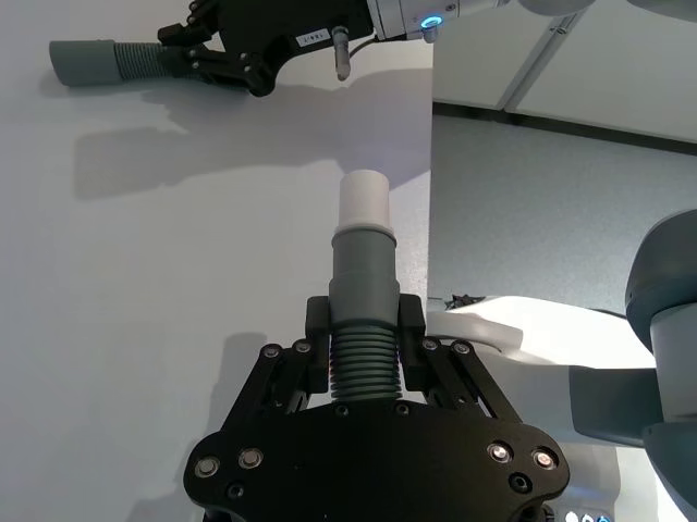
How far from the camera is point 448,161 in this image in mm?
1337

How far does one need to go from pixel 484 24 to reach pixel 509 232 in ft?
1.878

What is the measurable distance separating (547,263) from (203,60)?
1210mm

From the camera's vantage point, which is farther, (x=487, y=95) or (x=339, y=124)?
(x=487, y=95)

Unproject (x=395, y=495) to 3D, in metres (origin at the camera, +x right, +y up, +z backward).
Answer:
(0.011, -0.051, -0.094)

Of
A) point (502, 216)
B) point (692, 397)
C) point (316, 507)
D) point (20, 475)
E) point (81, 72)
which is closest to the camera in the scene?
point (316, 507)

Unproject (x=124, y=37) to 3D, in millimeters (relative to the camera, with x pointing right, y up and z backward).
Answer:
(-176, 177, -334)

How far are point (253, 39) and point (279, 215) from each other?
0.360ft

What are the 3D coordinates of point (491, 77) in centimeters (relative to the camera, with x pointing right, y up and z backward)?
(42.6, 54.7, -126.1)

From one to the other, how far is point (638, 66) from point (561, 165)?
33.6 cm

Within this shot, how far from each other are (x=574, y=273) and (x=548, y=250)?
10.1cm

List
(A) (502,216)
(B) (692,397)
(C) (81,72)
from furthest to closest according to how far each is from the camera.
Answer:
(A) (502,216), (B) (692,397), (C) (81,72)

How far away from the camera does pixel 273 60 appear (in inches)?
10.57

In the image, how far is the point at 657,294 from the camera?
1.412 ft

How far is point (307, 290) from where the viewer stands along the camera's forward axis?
0.913ft

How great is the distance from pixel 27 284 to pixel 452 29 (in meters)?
1.168

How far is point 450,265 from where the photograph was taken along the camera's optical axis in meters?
1.210

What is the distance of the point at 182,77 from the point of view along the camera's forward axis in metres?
0.321

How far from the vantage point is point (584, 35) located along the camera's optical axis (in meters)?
1.110

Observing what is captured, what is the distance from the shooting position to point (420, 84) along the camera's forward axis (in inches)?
13.94

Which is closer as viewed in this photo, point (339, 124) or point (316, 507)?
point (316, 507)

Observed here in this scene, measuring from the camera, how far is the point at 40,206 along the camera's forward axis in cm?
26.9

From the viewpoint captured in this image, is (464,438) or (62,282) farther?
(62,282)
